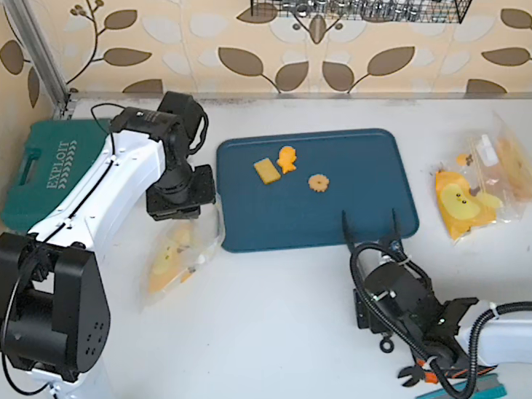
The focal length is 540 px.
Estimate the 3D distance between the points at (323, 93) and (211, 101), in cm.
26.3
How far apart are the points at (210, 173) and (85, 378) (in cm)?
34.8
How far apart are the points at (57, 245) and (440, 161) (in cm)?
81.8
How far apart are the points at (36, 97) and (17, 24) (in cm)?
18.0
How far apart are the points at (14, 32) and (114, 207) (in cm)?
74.0
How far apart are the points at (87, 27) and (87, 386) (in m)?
0.785
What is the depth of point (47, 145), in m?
1.079
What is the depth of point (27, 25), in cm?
109.2
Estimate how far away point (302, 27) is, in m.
1.126
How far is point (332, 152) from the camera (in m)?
1.126
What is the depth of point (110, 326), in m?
0.540
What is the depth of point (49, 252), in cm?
49.6
